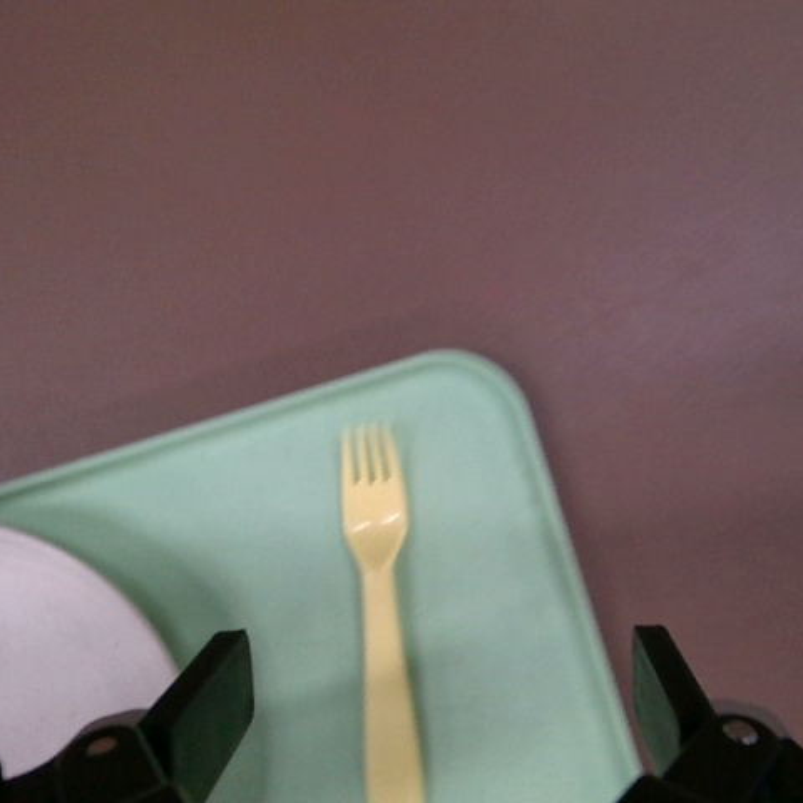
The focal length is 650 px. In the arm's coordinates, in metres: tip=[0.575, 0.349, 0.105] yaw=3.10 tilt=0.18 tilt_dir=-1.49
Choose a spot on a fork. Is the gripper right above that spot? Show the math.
Fork: pixel (372, 477)
Spot straight below the gripper: (463, 567)
Error right in the image ≈ -0.037 m
Error up in the image ≈ 0.037 m
Image right, in the arm's axes = (cos(yaw), sin(yaw)) = (cos(3.10), sin(3.10)) = (-0.999, 0.042)
Image up, in the arm's axes = (-sin(yaw), cos(yaw)) = (-0.042, -0.999)
Move = error right × image right + error up × image up = -0.037 × (-0.999, 0.042) + 0.037 × (-0.042, -0.999) = (0.035, -0.039) m
New position = tip + move = (0.575, 0.349) + (0.035, -0.039) = (0.610, 0.310) m
Distance to move = √(0.035² + (-0.039)²) = 0.052 m
Lined up (within 0.02 m)? 0.052 ≥ 0.02, so no
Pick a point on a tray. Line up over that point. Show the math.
Tray: pixel (208, 519)
Spot straight below the gripper: (463, 567)
Error right in the image ≈ -0.103 m
Error up in the image ≈ 0.021 m
Image right, in the arm's axes = (cos(yaw), sin(yaw)) = (cos(3.10), sin(3.10)) = (-0.999, 0.042)
Image up, in the arm's axes = (-sin(yaw), cos(yaw)) = (-0.042, -0.999)
Move = error right × image right + error up × image up = -0.103 × (-0.999, 0.042) + 0.021 × (-0.042, -0.999) = (0.102, -0.025) m
New position = tip + move = (0.575, 0.349) + (0.102, -0.025) = (0.677, 0.324) m
Distance to move = √(0.102² + (-0.025)²) = 0.105 m
Lined up before moving (within 0.02 m)? 0.105 ≥ 0.02, so no
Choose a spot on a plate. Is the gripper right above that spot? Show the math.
Plate: pixel (52, 653)
Spot straight below the gripper: (463, 567)
Error right in the image ≈ -0.164 m
Error up in the image ≈ -0.032 m
Image right, in the arm's axes = (cos(yaw), sin(yaw)) = (cos(3.10), sin(3.10)) = (-0.999, 0.042)
Image up, in the arm's axes = (-sin(yaw), cos(yaw)) = (-0.042, -0.999)
Move = error right × image right + error up × image up = -0.164 × (-0.999, 0.042) + (-0.032) × (-0.042, -0.999) = (0.165, 0.025) m
New position = tip + move = (0.575, 0.349) + (0.165, 0.025) = (0.740, 0.374) m
Distance to move = √(0.165² + 0.025²) = 0.167 m
Lined up (within 0.02 m)? 0.167 ≥ 0.02, so no
